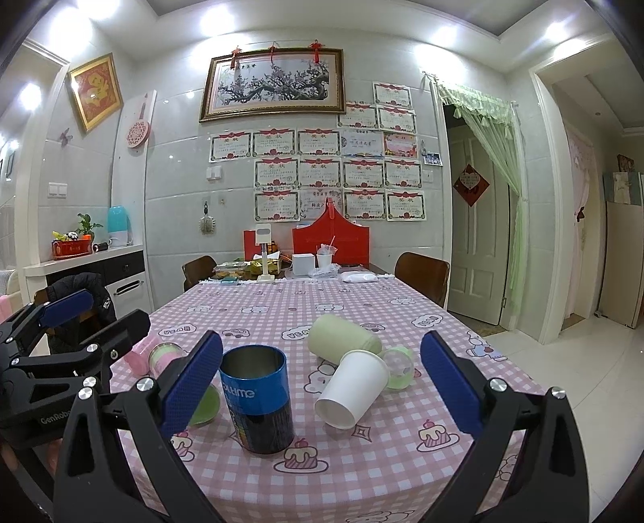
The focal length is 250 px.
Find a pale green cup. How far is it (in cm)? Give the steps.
Position in the image: (342, 342)
Opposite edges: (335, 365), (353, 322)
Size in the image = √((353 - 335)² + (365 - 322)²) = 47 px
Real size ≈ 7.5 cm
Distance from the camera = focal length × real size / size in the image = 250 × 7.5 / 47 = 39.9 cm
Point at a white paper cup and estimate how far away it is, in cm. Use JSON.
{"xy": [354, 386], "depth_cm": 25.5}
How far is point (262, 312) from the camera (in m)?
0.645
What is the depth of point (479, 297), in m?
2.098
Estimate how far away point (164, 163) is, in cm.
135.5
